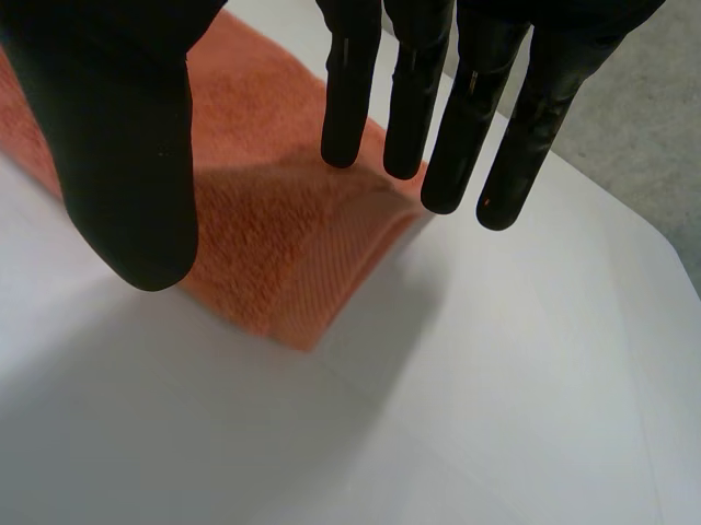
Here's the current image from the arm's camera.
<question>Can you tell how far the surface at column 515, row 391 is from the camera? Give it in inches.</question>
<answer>7.1 inches from the camera.</answer>
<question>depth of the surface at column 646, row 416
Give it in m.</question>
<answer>It's about 0.219 metres away.</answer>
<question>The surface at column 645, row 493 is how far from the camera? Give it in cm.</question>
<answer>Its depth is about 18.0 centimetres.</answer>
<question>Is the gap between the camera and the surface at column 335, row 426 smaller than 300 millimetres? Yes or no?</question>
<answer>Yes.</answer>
